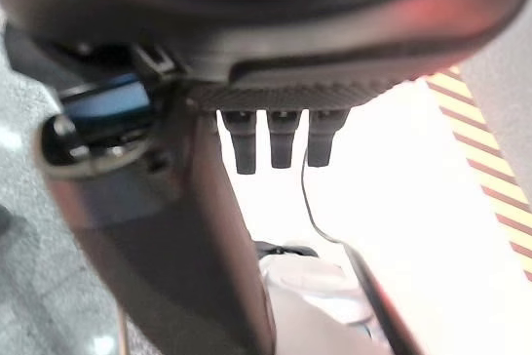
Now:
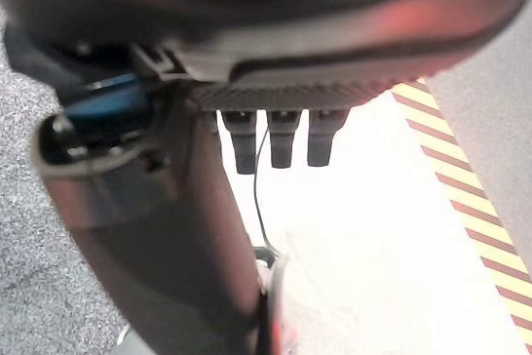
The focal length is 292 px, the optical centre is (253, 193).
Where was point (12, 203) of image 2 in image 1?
hidden
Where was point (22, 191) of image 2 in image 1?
hidden
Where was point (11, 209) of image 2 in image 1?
hidden
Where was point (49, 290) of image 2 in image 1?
hidden
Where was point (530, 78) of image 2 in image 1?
out of view
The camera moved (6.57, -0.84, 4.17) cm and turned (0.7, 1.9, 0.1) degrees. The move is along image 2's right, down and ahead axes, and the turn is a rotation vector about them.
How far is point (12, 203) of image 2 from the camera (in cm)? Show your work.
Match in image 1: hidden, so can't triangulate
Estimated depth ≈ 52.2 cm
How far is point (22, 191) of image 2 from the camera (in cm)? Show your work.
Match in image 1: hidden, so can't triangulate
Estimated depth ≈ 52.5 cm
